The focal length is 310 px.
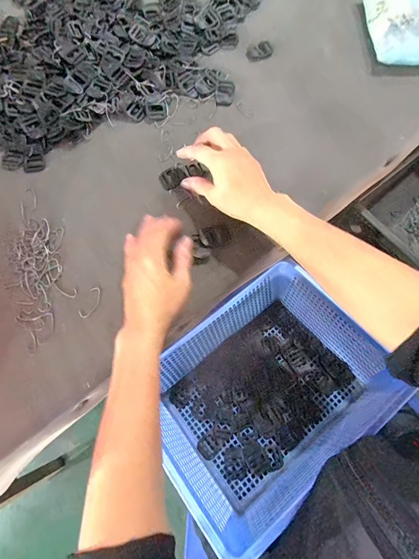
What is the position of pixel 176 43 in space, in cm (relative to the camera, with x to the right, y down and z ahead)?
(-5.3, -37.6, 49.7)

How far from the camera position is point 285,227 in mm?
336

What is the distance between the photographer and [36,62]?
0.470 metres

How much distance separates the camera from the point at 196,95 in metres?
0.470

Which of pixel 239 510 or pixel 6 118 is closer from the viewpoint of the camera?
pixel 239 510

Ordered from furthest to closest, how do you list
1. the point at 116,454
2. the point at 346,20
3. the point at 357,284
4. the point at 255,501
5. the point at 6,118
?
the point at 346,20, the point at 6,118, the point at 255,501, the point at 357,284, the point at 116,454

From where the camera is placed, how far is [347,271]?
308mm

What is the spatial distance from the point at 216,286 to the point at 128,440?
7.62 inches

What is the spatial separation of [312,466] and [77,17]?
735mm

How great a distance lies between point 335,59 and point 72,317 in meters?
0.571

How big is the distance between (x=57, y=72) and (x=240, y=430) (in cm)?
59.3

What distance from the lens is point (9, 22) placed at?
522 millimetres

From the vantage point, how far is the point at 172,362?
493mm

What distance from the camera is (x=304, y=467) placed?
38.7 cm

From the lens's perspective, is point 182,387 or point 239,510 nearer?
point 239,510

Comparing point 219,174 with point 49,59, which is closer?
point 219,174

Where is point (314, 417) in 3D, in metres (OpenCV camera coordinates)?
(0.153, 0.202, 0.455)

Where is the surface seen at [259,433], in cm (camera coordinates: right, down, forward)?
(7.2, 22.2, 44.9)

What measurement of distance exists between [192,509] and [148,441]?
0.121 meters

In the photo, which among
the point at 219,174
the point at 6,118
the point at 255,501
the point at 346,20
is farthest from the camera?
the point at 346,20

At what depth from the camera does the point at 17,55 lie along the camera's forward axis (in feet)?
1.594

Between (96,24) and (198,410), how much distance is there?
24.41 inches

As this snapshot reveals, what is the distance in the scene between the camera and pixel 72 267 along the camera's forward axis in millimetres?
392
